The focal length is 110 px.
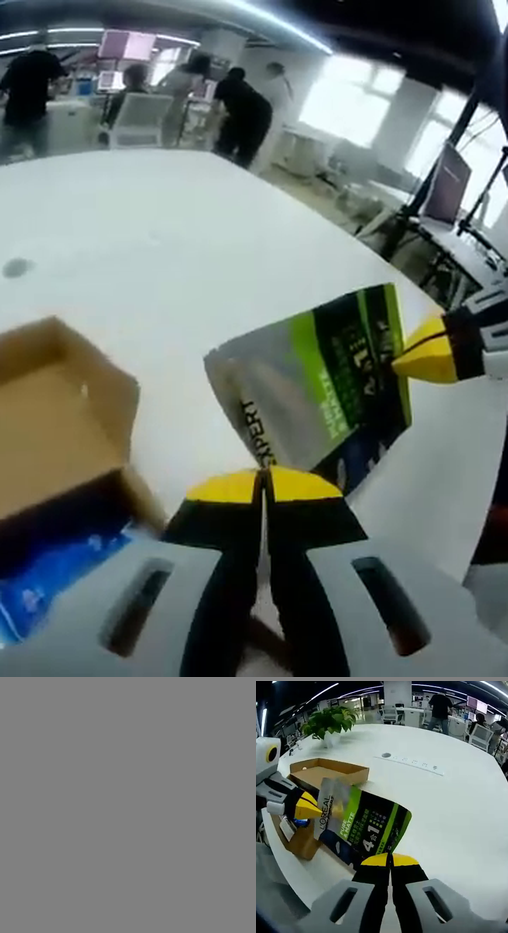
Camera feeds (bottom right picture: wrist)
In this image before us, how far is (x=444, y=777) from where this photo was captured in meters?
0.338

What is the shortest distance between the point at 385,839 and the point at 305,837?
181 mm

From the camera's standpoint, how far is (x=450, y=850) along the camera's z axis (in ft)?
0.658

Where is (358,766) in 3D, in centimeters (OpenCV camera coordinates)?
(-7.6, -12.8, 33.4)

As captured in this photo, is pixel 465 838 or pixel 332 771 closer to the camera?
pixel 465 838

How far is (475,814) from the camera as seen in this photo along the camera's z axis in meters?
0.240

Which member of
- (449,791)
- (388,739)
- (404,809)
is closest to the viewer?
(404,809)

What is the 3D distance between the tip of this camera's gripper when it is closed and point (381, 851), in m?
0.022

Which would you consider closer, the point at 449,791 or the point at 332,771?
the point at 449,791

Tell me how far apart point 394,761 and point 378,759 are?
7.3cm

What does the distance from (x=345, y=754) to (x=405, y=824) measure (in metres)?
0.528

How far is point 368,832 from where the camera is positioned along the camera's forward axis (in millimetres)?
140

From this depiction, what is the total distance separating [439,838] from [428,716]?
3047mm

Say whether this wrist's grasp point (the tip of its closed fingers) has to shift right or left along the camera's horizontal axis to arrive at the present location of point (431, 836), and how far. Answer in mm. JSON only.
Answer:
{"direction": "right", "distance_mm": 92}

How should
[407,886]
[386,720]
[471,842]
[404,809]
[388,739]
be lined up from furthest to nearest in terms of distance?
[386,720] > [388,739] > [471,842] > [404,809] > [407,886]

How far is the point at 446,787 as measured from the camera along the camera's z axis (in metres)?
0.308

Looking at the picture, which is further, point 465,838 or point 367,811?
point 465,838

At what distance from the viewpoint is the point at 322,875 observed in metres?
0.195

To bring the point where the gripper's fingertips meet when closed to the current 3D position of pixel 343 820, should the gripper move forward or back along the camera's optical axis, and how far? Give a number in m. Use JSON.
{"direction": "forward", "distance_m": 0.027}

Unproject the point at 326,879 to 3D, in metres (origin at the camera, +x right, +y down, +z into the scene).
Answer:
(-0.129, 0.164, 0.189)

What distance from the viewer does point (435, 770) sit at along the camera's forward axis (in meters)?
0.364

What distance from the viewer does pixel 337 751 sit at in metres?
0.544

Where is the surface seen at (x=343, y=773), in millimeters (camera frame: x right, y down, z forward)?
(-142, -123, 375)

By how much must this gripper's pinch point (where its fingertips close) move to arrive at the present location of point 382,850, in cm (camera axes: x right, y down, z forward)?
(-2.0, 0.1, 0.3)

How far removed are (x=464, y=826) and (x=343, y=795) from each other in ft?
0.944

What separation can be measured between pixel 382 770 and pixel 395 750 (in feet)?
0.548

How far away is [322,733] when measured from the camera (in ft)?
1.465
